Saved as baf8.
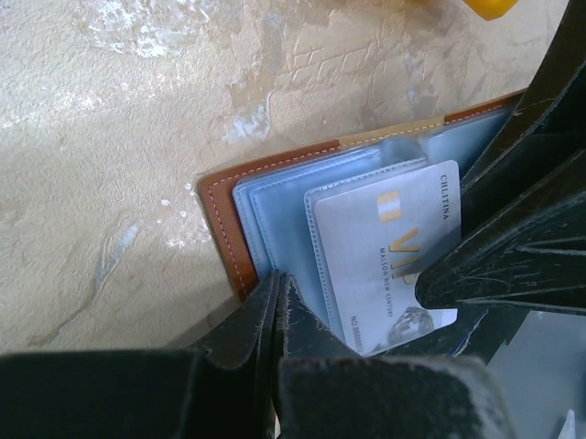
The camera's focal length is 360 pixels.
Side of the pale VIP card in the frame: right.
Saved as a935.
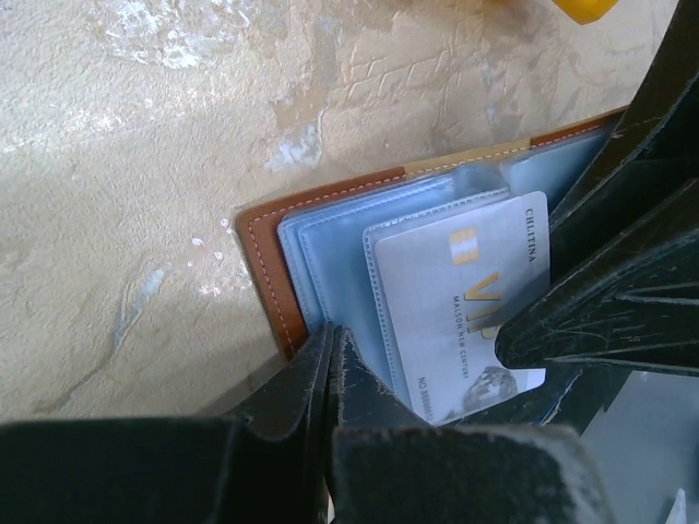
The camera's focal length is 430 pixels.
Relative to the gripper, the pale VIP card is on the right.
